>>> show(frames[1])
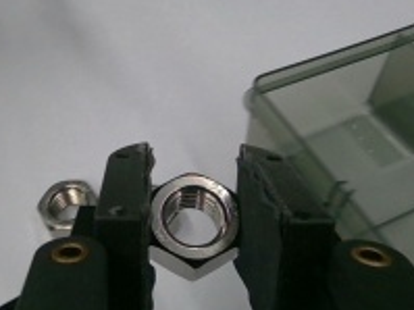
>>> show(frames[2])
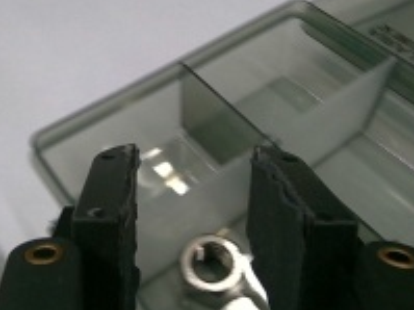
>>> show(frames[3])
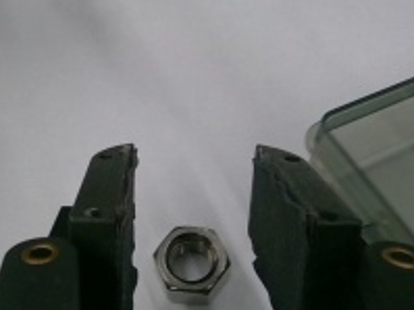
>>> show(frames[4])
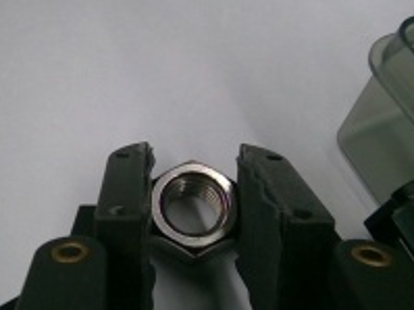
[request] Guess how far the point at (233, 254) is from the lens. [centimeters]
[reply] 10.7 centimeters
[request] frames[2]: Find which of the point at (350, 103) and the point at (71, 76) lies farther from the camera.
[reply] the point at (71, 76)
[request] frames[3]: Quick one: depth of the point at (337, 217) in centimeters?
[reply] 6.9 centimeters
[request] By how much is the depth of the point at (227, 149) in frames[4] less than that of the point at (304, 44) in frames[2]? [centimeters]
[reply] 8.0 centimeters
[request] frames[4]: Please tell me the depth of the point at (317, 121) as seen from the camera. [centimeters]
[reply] 13.1 centimeters
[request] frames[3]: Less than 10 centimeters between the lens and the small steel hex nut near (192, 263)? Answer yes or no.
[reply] no
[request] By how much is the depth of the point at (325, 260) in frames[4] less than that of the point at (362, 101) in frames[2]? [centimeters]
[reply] 10.6 centimeters
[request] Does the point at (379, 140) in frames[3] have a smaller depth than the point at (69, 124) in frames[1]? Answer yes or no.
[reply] yes
